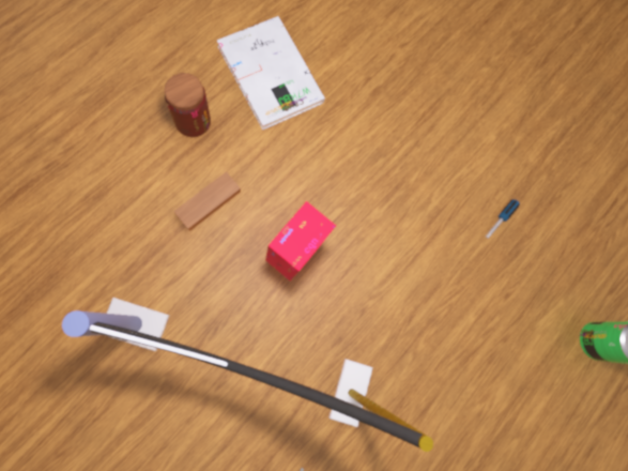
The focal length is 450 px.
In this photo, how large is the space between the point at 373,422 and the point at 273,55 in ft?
2.35

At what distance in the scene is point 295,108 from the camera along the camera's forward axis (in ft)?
2.93

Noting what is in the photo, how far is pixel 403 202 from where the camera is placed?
906 millimetres

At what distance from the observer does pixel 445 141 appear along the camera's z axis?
3.099 feet

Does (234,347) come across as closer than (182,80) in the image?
No

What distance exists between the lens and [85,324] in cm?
52.4

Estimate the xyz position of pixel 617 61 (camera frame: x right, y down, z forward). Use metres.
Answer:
(0.697, -0.399, 1.042)

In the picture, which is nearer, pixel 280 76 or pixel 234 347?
pixel 234 347

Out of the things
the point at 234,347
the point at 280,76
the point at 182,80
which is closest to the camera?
the point at 182,80

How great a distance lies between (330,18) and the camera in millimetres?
966

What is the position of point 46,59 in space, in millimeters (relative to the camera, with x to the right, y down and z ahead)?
(-523, -344, 866)

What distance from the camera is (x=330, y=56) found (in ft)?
3.11

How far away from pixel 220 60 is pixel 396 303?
60.0 cm

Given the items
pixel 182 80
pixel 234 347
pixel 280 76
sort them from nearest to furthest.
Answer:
pixel 182 80
pixel 234 347
pixel 280 76

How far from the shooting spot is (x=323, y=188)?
2.918 ft

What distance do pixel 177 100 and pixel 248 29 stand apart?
0.27 m

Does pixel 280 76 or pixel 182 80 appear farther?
pixel 280 76

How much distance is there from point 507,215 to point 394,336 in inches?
13.14

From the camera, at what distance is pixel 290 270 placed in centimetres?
73.6

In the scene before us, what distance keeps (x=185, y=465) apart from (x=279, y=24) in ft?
2.79

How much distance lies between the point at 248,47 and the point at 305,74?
12.7cm

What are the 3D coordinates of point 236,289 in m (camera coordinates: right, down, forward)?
(-0.142, 0.099, 0.830)

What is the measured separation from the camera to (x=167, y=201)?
84.4cm
